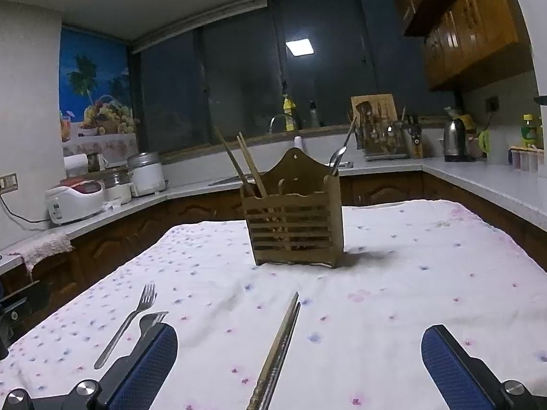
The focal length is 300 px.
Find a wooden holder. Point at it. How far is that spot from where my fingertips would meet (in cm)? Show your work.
Where the fingertips would meet: pixel (299, 322), depth ≈ 12.9 cm
Wooden holder: pixel (295, 226), depth ≈ 45.2 cm
Forward = object depth - fingertip depth = 45.2 - 12.9 = 32.3 cm
Right of the fingertips ≈ -0.3 cm
Down from the fingertips ≈ -6.0 cm
Distance = sqrt(forward^2 + right^2 + down^2) = sqrt(32.3^2 + (-0.3)^2 + (-6.0)^2) = 32.9 cm
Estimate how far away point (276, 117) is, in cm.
202.1
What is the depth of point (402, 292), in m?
0.340
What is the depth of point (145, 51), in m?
2.002
